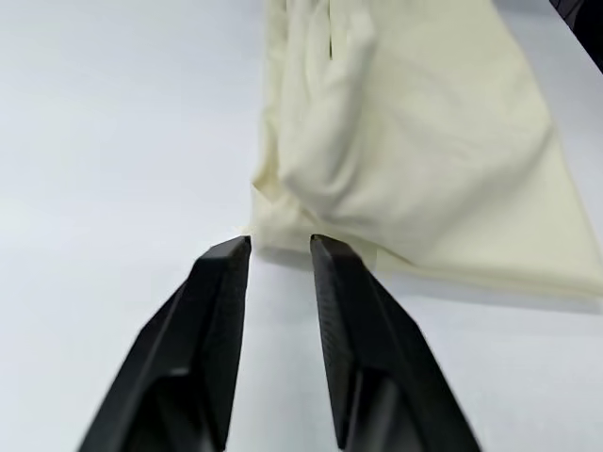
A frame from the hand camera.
The extra depth of the surface at [419, 267] over the surface at [237, 314] is 6cm.
The extra depth of the surface at [379, 265] over the surface at [354, 256] is 6cm.
The surface at [469, 309] lies at roughly 13cm from the camera.
The distance between the lens and the surface at [295, 229] is 12cm.
The camera is separated from the surface at [253, 226] by 13cm.
As the crow flies, the surface at [379, 265] to the surface at [295, 229] is 4cm.
Measured point to point, the surface at [469, 309] and the surface at [253, 226] are 11cm apart.
